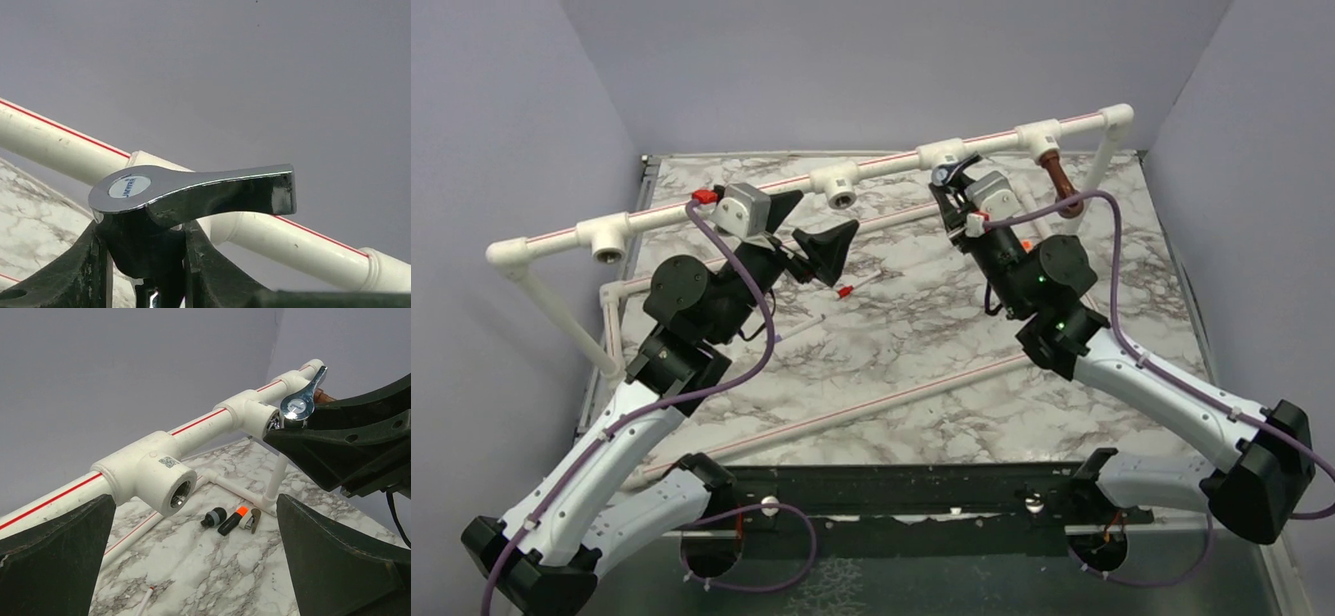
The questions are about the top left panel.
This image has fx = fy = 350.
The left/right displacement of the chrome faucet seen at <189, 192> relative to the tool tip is 1.3 cm right.
